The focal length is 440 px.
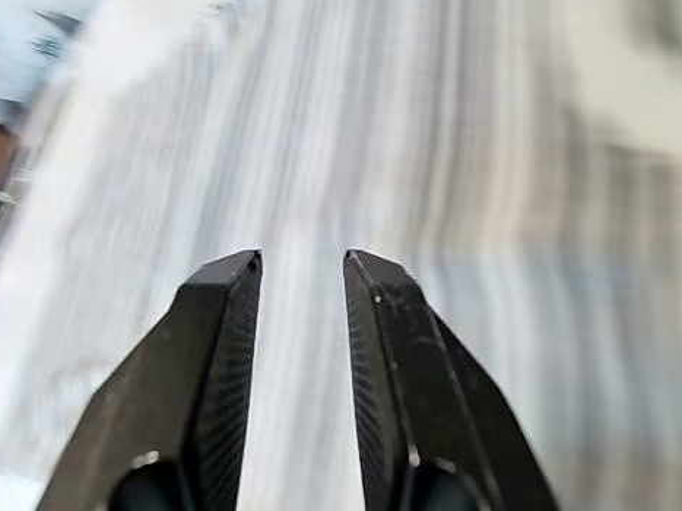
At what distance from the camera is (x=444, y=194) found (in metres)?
0.149

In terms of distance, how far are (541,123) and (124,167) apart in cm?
35.1

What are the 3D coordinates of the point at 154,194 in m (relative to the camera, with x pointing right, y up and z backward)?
(-0.135, 0.044, -0.310)

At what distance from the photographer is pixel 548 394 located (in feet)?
0.375

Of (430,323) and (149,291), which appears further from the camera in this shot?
(149,291)

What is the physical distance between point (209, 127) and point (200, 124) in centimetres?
1.5

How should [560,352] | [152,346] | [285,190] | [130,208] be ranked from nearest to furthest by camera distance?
[152,346]
[560,352]
[285,190]
[130,208]

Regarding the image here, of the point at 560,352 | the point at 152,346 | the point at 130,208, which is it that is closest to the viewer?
the point at 152,346

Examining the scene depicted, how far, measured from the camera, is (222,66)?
30.1 cm

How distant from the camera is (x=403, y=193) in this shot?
6.33 inches

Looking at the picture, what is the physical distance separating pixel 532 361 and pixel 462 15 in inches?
5.10

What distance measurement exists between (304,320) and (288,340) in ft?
0.035

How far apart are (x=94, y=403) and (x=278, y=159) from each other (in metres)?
0.172

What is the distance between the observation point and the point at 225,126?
0.269m

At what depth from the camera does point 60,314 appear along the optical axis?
364 mm

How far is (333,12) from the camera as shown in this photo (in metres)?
0.227

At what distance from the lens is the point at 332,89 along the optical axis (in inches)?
8.11

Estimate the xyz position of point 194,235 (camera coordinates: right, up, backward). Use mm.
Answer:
(-85, 11, -252)

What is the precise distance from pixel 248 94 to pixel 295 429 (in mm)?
194

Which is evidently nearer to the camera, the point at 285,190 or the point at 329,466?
the point at 329,466

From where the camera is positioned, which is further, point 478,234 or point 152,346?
point 478,234

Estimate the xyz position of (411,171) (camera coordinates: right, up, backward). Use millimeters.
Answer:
(25, 31, -162)

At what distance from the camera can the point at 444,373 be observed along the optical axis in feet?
0.207
